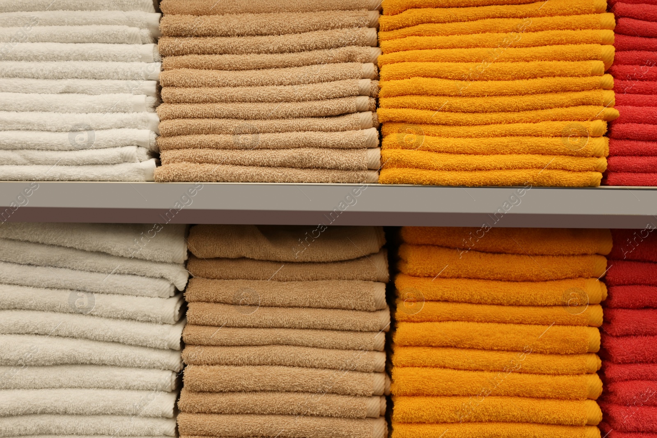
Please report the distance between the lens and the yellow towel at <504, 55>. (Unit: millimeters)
Roughly 540 millimeters
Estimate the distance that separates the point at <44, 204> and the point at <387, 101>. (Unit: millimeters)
Roughly 388 millimeters
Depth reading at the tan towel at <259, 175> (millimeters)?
Roughly 546 millimeters
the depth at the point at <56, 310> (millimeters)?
Roughly 591 millimeters
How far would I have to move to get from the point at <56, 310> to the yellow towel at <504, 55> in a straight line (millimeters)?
Roughly 604 millimeters
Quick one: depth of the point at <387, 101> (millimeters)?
Roughly 547 millimeters
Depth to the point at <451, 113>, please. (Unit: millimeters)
Roughly 546 millimeters
